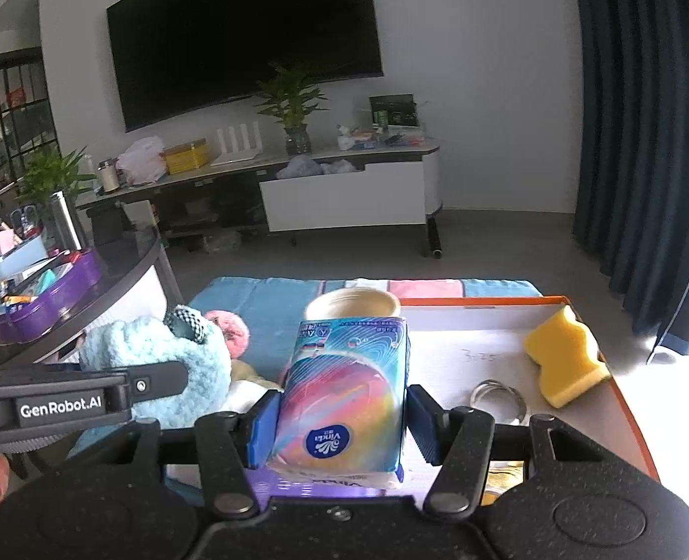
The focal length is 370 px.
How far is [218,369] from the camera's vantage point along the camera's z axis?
0.657 feet

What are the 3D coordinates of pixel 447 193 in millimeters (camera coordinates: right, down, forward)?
(490, -418, 1694)

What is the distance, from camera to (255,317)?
1.805ft

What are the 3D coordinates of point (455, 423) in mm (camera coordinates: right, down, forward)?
(31, 39, 92)

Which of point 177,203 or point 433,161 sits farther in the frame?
point 177,203

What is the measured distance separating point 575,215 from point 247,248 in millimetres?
1582

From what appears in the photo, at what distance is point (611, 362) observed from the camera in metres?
0.828

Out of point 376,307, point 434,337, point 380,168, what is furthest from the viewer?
point 380,168

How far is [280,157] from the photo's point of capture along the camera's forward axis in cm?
149.3

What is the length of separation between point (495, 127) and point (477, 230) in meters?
0.495

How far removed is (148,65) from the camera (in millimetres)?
1488

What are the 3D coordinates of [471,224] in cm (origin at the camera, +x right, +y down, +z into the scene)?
(60.8, -27.5, 169.0)

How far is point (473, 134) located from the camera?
4.973 ft

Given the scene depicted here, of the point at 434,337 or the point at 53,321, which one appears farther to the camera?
the point at 53,321

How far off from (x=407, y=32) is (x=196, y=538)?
67.94 inches

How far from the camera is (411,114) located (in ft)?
4.772

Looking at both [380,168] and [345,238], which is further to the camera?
[345,238]

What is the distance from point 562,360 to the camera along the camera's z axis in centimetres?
32.4

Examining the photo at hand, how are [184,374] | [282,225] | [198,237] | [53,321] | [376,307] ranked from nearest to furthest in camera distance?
[184,374] < [376,307] < [53,321] < [282,225] < [198,237]

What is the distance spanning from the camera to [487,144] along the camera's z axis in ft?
5.006

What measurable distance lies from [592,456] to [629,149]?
4.406ft

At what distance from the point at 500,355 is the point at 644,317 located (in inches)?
33.89

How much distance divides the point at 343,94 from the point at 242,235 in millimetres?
879
